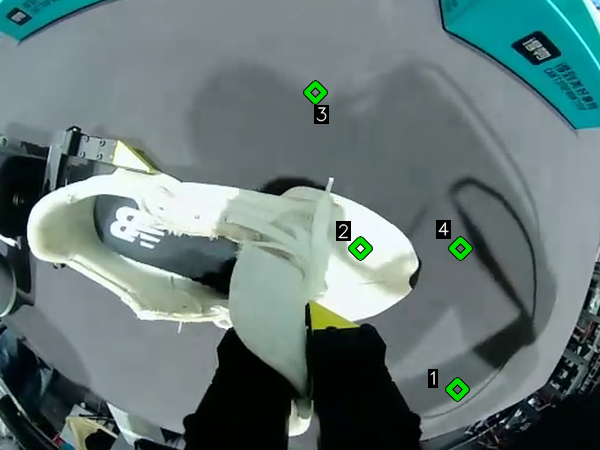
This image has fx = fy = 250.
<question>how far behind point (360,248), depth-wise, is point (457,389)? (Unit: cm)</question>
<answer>Point (457,389) is farther from the camera than point (360,248) by 10 centimetres.</answer>
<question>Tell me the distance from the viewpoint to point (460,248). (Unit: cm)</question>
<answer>Point (460,248) has a depth from the camera of 23 centimetres.</answer>
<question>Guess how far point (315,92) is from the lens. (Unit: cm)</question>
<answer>The scene depth at point (315,92) is 20 centimetres.</answer>
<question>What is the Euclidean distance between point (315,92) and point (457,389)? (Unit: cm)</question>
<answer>Point (315,92) and point (457,389) sit about 44 centimetres from each other.</answer>
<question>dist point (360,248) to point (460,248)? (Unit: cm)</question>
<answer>Taking depth into account, point (360,248) and point (460,248) are 15 centimetres apart.</answer>
